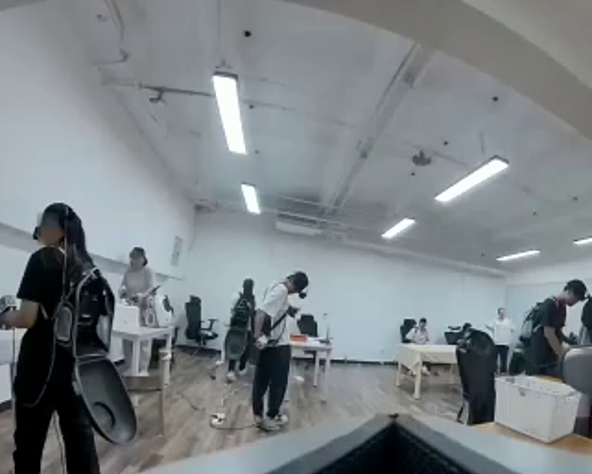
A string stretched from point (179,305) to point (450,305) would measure 6.1 meters.
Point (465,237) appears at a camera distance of 6.0 meters.
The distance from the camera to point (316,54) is 2.5 meters.
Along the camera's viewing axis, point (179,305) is 5.8 meters out.
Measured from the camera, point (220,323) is 6.0 meters away.
